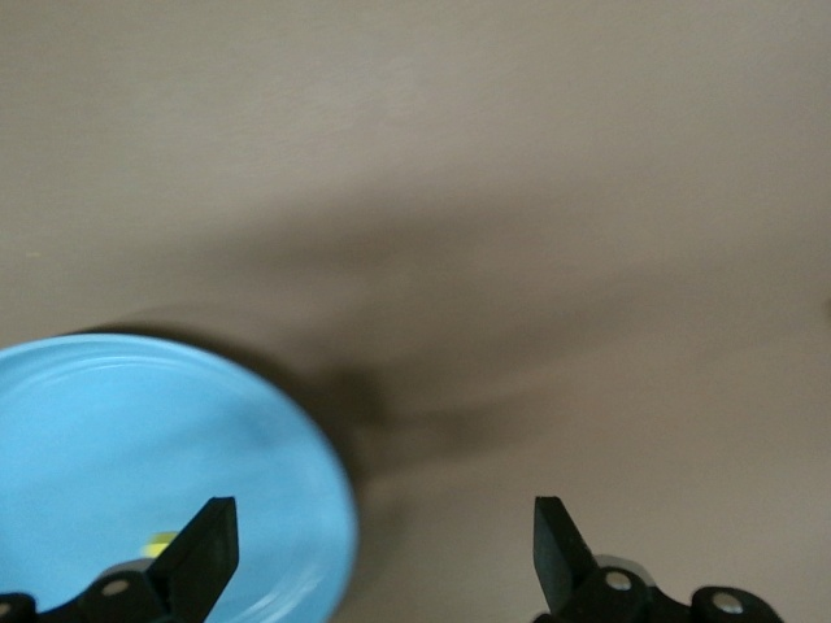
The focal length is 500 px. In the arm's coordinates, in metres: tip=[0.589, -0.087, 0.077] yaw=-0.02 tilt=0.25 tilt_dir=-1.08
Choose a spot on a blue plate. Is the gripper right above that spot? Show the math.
Blue plate: pixel (127, 428)
Going straight down, the gripper lands at: (376, 394)
Offset right in the image ≈ -0.114 m
Offset up in the image ≈ -0.005 m
Image right, in the arm's axes = (cos(yaw), sin(yaw)) = (cos(-0.02), sin(-0.02)) = (1.000, -0.020)
Image up, in the arm's axes = (-sin(yaw), cos(yaw)) = (0.020, 1.000)
Move = offset right × image right + offset up × image up = -0.114 × (1.000, -0.020) + (-0.005) × (0.020, 1.000) = (-0.114, -0.003) m
Target = tip + move = (0.589, -0.087) + (-0.114, -0.003) = (0.475, -0.090) m
Distance to move = √((-0.114)² + (-0.003)²) = 0.114 m
Lined up (within 0.02 m)? 0.114 ≥ 0.02, so no
